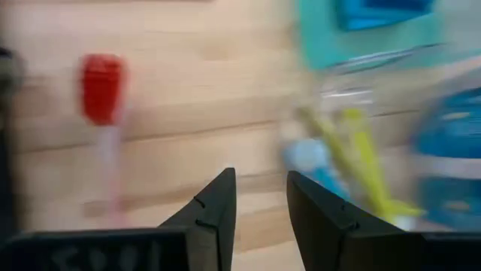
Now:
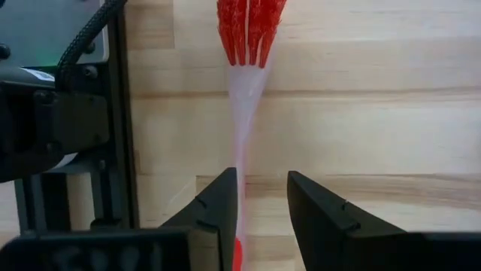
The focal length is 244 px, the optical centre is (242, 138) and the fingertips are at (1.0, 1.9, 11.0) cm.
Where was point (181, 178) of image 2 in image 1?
[68, 208]
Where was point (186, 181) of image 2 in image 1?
[70, 209]
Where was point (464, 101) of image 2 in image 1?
[251, 130]
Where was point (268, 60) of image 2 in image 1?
[121, 118]
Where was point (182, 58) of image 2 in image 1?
[58, 122]
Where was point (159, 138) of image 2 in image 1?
[44, 180]
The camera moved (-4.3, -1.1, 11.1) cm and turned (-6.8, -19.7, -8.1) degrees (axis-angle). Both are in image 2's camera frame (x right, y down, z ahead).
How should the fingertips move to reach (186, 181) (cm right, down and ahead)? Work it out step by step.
Match in image 1: (70, 209)
Lens distortion: small
Corrected for the turn = (70, 209) rotated by (6.8, 19.7, 8.1) degrees = (172, 155)
Parallax in y = 155 - 181 = -26 px
Pixels from centre = 155 - 138 = 17 px
Depth = (focal length · move down - pixels from centre · move ahead) / parallax = (244 · (-1.1) - 17 · 11.1) / (-26) = (-268.4 - 188.7) / (-26) = -457.1 / (-26) = 17.6 cm
Right of the camera = (x - centre x) · depth / focal length = (186 - 242) · 17.6 / 244 = -4.0 cm
Down from the camera = (y - centre y) · depth / focal length = (181 - 138) · 17.6 / 244 = 3.1 cm
Offset = (right, down, depth) - fingertips = (-4.0, 3.1, 17.6) - (1.0, 1.9, 11.0) = (-5.0, 1.2, 6.6) cm
If I closed now, would that point be between the fingertips? no
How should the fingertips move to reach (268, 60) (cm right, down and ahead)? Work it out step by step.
Match in image 1: (121, 118)
Lens distortion: small
Corrected for the turn = (121, 118) rotated by (6.8, 19.7, 8.1) degrees = (218, 82)
Parallax in x = 218 - 268 = -50 px
Pixels from centre = 218 - 242 = -24 px
Depth = (focal length · move right - pixels from centre · move ahead) / parallax = (244 · (-4.3) - (-24) · 11.1) / (-50) = (-1049.2 - (-266.4)) / (-50) = -782.8 / (-50) = 15.7 cm
Right of the camera = (x - centre x) · depth / focal length = (268 - 242) · 15.7 / 244 = 1.7 cm
Down from the camera = (y - centre y) · depth / focal length = (60 - 138) · 15.7 / 244 = -5.0 cm
Offset = (right, down, depth) - fingertips = (1.7, -5.0, 15.7) - (1.0, 1.9, 11.0) = (0.7, -6.9, 4.7) cm
If I closed now, would that point be between the fingertips? no
